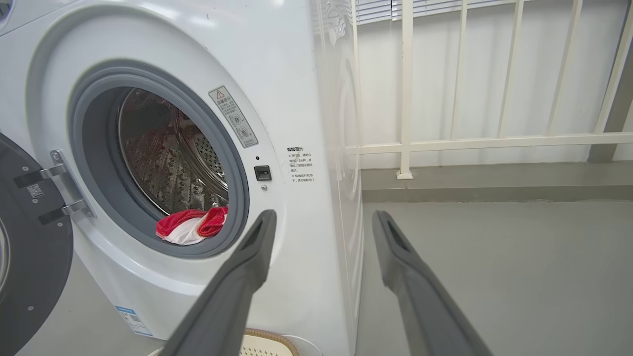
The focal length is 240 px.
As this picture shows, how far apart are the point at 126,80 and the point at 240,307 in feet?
1.348

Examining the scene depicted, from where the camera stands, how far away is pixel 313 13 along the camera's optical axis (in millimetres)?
246

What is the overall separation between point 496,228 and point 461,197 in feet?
0.752

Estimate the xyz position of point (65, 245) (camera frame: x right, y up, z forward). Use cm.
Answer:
(-49.0, -9.9, 45.0)

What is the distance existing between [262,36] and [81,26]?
0.280 m

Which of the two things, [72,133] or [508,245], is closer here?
[72,133]

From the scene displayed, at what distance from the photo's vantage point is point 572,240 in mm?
802

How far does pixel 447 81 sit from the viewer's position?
1.171 metres

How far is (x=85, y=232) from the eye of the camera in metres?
0.498

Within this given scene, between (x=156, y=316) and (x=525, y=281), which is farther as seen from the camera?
(x=525, y=281)

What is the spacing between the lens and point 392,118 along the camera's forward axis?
1269 millimetres

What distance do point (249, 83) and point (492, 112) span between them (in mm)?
1318

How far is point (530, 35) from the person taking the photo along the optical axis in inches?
38.94

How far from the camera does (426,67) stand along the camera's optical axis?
1175 millimetres

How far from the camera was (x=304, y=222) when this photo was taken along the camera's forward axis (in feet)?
1.158

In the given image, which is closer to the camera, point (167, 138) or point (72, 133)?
point (72, 133)

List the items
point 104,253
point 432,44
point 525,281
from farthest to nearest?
point 432,44 > point 525,281 > point 104,253

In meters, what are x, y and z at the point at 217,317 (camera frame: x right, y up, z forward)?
(-0.026, -0.032, 0.062)

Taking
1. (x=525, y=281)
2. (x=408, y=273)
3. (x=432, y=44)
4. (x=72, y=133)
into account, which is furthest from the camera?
(x=432, y=44)

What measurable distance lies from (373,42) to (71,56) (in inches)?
46.22

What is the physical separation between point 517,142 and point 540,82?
0.278m

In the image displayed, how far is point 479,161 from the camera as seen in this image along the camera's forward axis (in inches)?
51.19

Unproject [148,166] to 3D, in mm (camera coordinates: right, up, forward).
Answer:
(-484, 84, 686)
